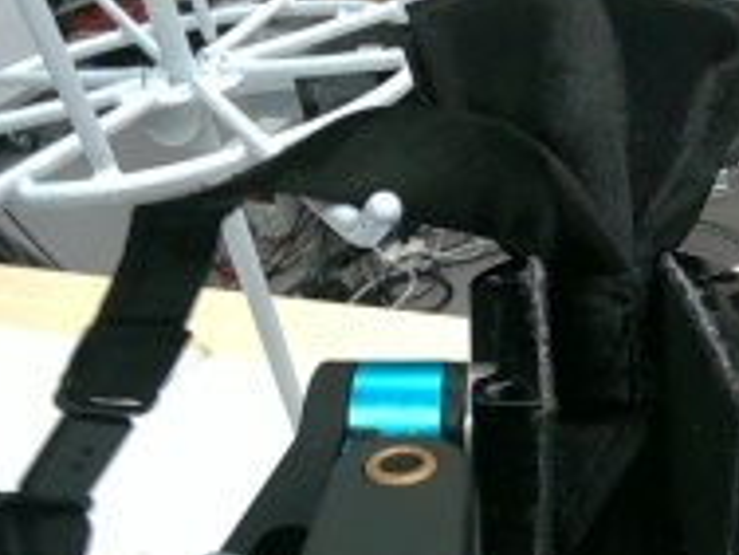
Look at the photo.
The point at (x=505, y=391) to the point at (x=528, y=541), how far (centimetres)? 1.4 centimetres
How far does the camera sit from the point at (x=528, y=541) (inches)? 3.1 inches
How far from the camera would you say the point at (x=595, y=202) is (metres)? 0.099 metres
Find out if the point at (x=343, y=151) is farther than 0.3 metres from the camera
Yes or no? No
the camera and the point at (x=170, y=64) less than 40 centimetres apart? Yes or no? Yes
